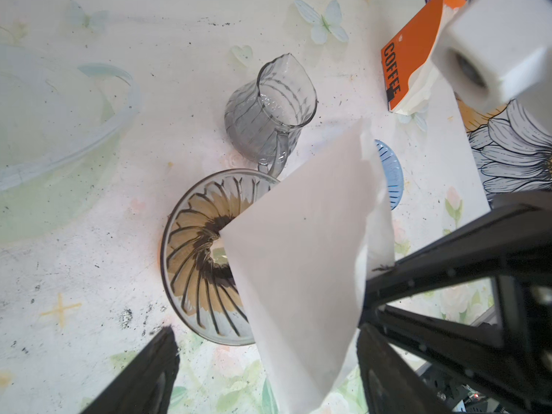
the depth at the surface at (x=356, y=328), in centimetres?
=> 11.4 cm.
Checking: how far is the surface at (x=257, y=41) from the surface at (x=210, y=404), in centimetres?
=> 46.9 cm.
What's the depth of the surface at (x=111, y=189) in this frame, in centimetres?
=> 27.5 cm.
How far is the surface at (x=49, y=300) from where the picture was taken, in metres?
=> 0.240 m.
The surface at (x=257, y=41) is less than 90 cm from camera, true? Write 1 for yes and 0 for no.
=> 1
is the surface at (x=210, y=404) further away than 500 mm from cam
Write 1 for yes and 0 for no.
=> 0
